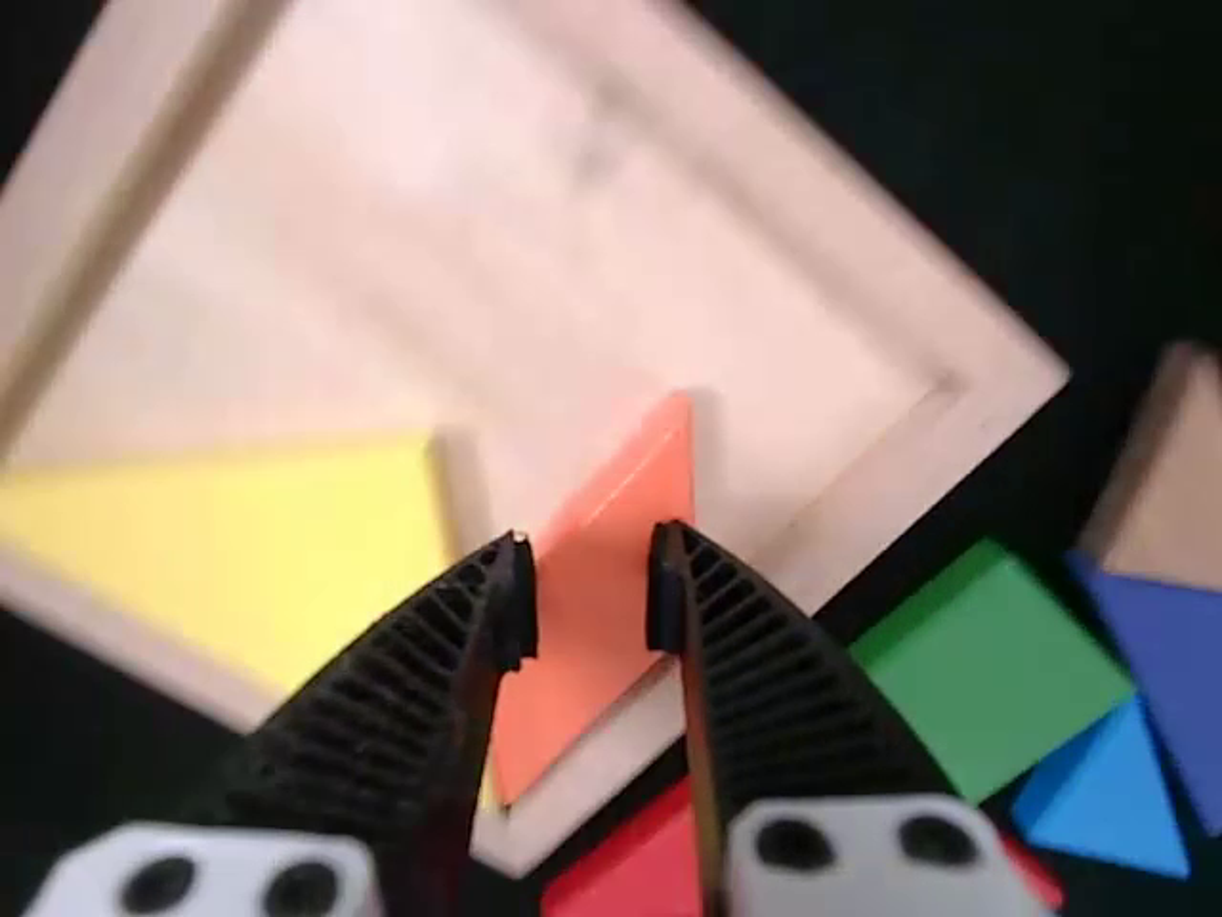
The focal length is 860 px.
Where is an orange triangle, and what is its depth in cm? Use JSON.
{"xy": [608, 516], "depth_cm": 12.0}
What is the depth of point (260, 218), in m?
0.113
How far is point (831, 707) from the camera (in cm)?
9.2
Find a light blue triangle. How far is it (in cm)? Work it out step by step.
Pixel: (1108, 795)
Endpoints: (1019, 830), (1165, 784)
Size in pixels = sqrt((1165 - 1019)^2 + (830 - 784)^2) = 153 px
Real size: about 2.6 cm
Depth = focal length * real size / size in pixels = 860 * 2.6 / 153 = 14.6 cm
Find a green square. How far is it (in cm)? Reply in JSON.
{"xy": [984, 661], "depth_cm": 13.8}
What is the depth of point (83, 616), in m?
0.131
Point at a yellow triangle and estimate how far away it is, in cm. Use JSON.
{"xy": [249, 545], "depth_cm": 12.5}
